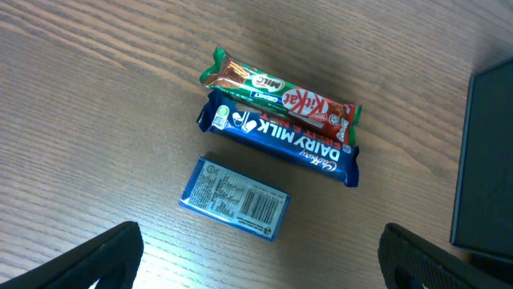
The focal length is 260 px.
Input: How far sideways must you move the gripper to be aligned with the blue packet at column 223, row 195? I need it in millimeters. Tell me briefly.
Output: Something like 25 millimeters to the left.
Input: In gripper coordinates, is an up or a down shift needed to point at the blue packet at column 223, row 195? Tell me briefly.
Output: Move the gripper down.
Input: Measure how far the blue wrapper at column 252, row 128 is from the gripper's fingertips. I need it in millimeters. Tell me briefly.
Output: Close to 126 millimeters.
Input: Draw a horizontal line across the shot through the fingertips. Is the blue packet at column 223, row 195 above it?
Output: Yes.
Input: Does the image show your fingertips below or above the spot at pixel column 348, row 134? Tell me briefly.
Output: In the image, the fingertips are below the spot at pixel column 348, row 134.
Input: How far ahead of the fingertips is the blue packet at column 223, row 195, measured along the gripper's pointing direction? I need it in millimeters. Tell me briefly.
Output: Roughly 86 millimeters.
